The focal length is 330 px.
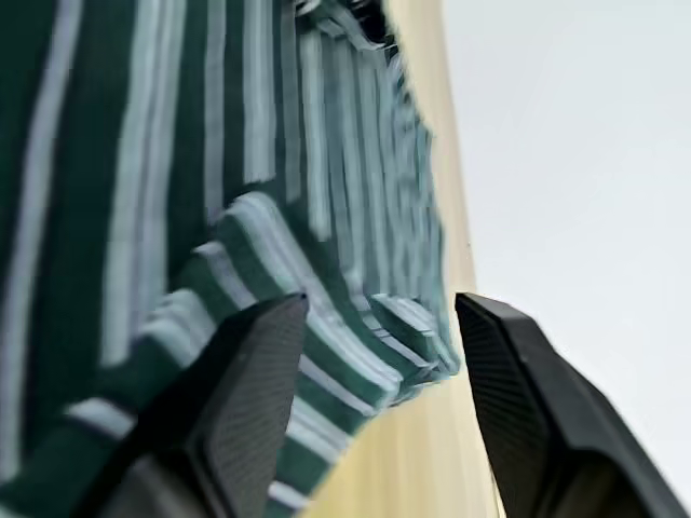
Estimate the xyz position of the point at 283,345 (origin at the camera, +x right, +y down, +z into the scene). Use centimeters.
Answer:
(-1.7, 1.8, 8.3)

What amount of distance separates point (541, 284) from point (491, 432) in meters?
0.636

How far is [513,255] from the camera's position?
63.5cm

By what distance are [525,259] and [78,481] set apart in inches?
26.85

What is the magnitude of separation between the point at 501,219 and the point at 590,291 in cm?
20.0

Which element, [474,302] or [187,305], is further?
[187,305]

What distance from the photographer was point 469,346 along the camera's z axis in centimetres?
8.9

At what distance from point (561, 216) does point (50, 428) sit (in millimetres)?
714

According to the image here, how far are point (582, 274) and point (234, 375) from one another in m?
0.693

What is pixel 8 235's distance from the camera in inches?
3.80

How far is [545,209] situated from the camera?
24.09 inches

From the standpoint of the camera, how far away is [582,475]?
0.053 meters

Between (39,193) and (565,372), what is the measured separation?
0.497 feet

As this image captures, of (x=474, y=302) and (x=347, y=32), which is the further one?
(x=347, y=32)

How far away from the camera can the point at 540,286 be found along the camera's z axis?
61.9 cm

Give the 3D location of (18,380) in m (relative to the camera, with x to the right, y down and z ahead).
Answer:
(-0.094, 0.029, 0.091)

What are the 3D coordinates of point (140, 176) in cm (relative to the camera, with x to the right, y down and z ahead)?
(-7.7, -3.7, 12.1)

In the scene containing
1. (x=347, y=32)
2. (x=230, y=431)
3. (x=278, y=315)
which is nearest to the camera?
(x=230, y=431)

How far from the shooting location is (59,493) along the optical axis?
0.087 m

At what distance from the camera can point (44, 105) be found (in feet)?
0.345

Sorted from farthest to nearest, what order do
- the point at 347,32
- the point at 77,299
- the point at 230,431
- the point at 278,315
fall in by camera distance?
1. the point at 347,32
2. the point at 77,299
3. the point at 278,315
4. the point at 230,431

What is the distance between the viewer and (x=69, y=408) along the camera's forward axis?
0.096 metres
